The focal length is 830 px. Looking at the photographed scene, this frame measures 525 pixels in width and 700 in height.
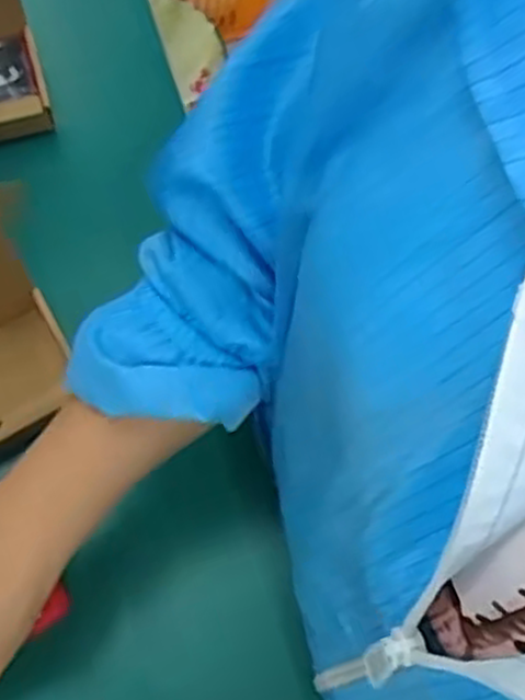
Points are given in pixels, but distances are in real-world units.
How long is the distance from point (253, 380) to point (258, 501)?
121 mm

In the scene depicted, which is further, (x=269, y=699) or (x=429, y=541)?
(x=269, y=699)

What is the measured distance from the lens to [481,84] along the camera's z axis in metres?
0.19

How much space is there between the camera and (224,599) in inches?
18.18

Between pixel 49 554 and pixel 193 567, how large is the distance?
0.11m

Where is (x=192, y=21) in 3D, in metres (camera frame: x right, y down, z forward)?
(-0.095, -0.443, 1.110)

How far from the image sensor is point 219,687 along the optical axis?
44.9 cm

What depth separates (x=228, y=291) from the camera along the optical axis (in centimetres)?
35.6

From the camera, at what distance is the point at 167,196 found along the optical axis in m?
0.34

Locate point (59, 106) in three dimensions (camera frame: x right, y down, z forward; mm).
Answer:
(-151, -181, 607)

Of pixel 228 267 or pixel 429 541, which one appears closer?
pixel 429 541

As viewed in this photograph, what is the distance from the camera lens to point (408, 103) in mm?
234

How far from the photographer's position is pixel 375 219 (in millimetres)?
254

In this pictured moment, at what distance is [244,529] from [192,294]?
171 mm

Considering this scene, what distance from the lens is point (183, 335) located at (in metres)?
0.37

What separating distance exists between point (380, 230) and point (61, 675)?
1.044 feet

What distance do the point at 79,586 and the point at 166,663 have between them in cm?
6.2

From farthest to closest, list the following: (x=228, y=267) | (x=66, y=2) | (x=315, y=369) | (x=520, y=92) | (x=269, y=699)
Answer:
(x=66, y=2) → (x=269, y=699) → (x=228, y=267) → (x=315, y=369) → (x=520, y=92)

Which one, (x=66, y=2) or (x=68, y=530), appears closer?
(x=68, y=530)

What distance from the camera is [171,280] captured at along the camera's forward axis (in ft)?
1.16

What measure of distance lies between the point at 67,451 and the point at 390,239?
19.4cm

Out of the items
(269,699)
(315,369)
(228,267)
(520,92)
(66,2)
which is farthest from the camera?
(66,2)

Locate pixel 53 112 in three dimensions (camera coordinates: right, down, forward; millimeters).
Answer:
(-155, -176, 604)
